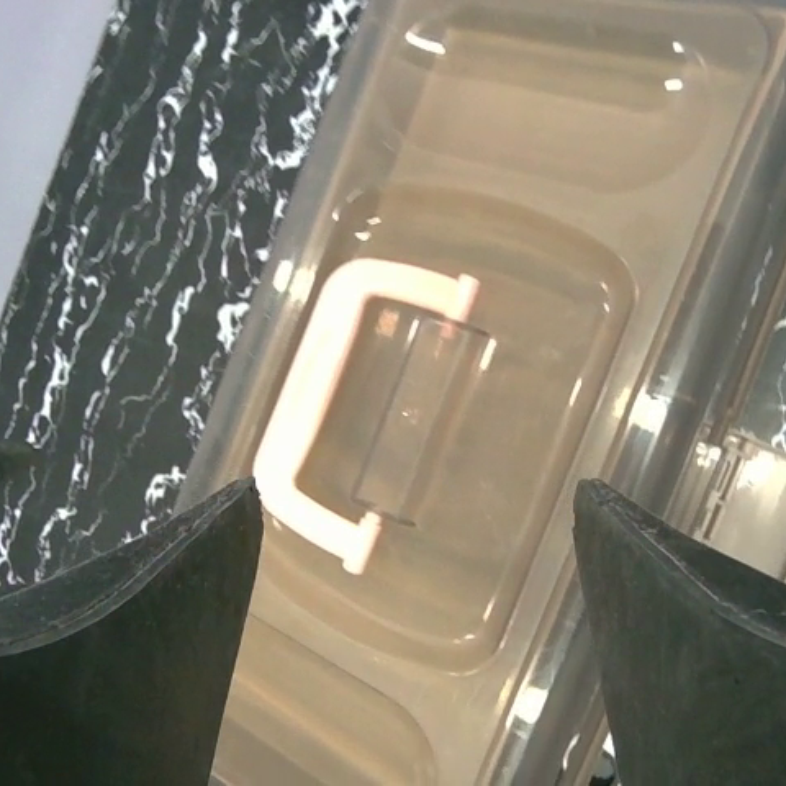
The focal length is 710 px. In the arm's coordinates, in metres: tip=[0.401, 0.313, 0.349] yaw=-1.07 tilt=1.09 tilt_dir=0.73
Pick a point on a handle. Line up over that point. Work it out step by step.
Handle: pixel (367, 279)
Spot straight below the gripper: (540, 501)
Gap right in the image ≈ -0.065 m
Gap up in the image ≈ 0.088 m
Image right, in the arm's axes = (cos(yaw), sin(yaw)) = (cos(-1.07), sin(-1.07)) = (0.480, -0.877)
Image up, in the arm's axes = (-sin(yaw), cos(yaw)) = (0.877, 0.480)
Move = gap right · image right + gap up · image up = -0.065 · (0.480, -0.877) + 0.088 · (0.877, 0.480) = (0.046, 0.099) m
Target = tip + move = (0.401, 0.313) + (0.046, 0.099) = (0.447, 0.412) m
Length of the move = √(0.046² + 0.099²) = 0.109 m
Lined up before the move (within 0.02 m)? 0.109 ≥ 0.02, so no
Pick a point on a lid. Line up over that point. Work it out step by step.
Lid: pixel (554, 180)
Spot straight below the gripper: (540, 501)
Gap right in the image ≈ 0.011 m
Gap up in the image ≈ 0.117 m
Image right, in the arm's axes = (cos(yaw), sin(yaw)) = (cos(-1.07), sin(-1.07)) = (0.480, -0.877)
Image up, in the arm's axes = (-sin(yaw), cos(yaw)) = (0.877, 0.480)
Move = gap right · image right + gap up · image up = 0.011 · (0.480, -0.877) + 0.117 · (0.877, 0.480) = (0.108, 0.047) m
Target = tip + move = (0.401, 0.313) + (0.108, 0.047) = (0.509, 0.360) m
Length of the move = √(0.108² + 0.047²) = 0.118 m
Lined up before the move (within 0.02 m)? 0.118 ≥ 0.02, so no
